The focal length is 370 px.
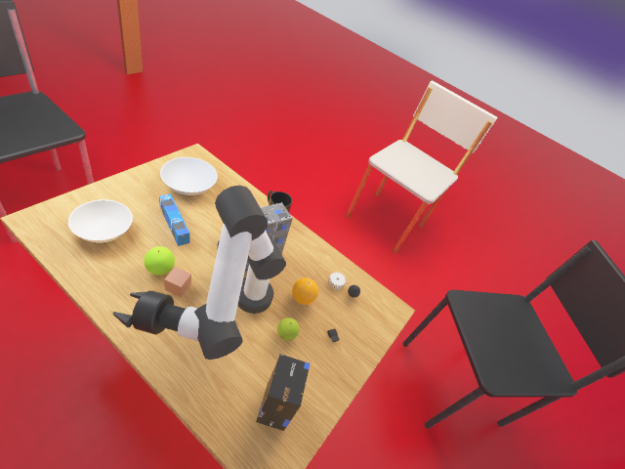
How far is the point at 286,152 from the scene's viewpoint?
2.73m

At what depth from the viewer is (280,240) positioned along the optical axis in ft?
3.56

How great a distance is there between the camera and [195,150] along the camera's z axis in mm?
1440

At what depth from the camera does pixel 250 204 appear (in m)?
0.73

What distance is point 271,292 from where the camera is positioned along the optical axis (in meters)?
1.05

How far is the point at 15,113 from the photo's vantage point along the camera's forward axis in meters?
1.61

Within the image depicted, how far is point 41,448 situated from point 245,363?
0.89 metres

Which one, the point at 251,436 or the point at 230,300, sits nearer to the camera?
the point at 230,300

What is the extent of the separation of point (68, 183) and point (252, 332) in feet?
5.44

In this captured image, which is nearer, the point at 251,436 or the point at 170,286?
the point at 251,436

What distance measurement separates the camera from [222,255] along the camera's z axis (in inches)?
29.12

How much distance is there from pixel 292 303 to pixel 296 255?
0.18 metres

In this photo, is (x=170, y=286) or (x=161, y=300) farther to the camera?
(x=170, y=286)

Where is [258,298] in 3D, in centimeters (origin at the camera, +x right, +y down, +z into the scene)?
(-14.9, 17.6, 101.1)

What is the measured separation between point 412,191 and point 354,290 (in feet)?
3.48

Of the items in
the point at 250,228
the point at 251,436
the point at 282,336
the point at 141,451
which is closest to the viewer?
the point at 250,228

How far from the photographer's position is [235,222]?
71.2 centimetres

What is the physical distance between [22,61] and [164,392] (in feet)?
5.49

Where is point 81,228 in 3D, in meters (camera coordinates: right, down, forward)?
(-0.662, -0.018, 1.056)

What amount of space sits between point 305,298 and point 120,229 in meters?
0.59

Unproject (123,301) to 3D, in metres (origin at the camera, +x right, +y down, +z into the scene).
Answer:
(-0.490, 0.174, 0.956)

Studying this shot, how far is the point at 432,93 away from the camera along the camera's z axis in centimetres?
210.2

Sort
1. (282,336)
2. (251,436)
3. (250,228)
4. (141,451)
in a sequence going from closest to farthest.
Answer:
(250,228)
(251,436)
(282,336)
(141,451)
